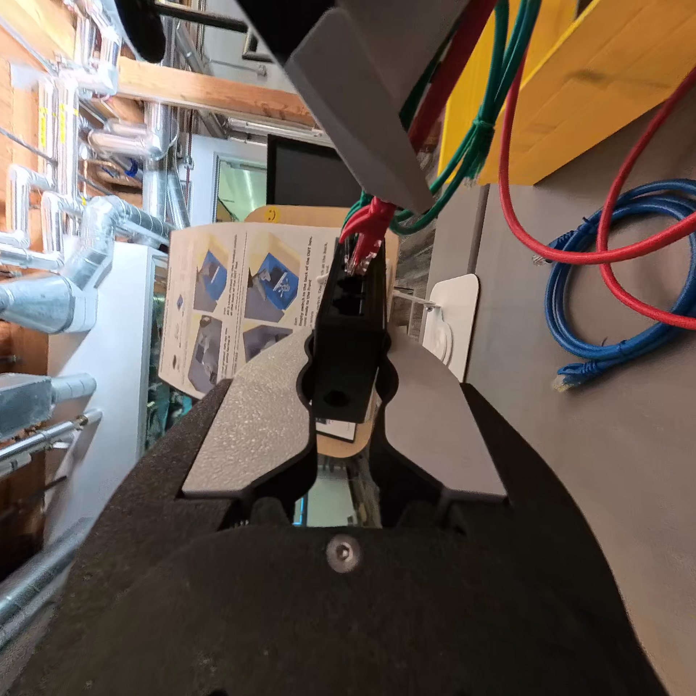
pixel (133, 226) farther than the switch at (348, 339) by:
245.2 cm
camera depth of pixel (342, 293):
11.0 cm
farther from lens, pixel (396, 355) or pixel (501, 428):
Pixel (396, 355)
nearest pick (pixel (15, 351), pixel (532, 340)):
Pixel (532, 340)
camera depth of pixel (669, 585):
16.6 cm
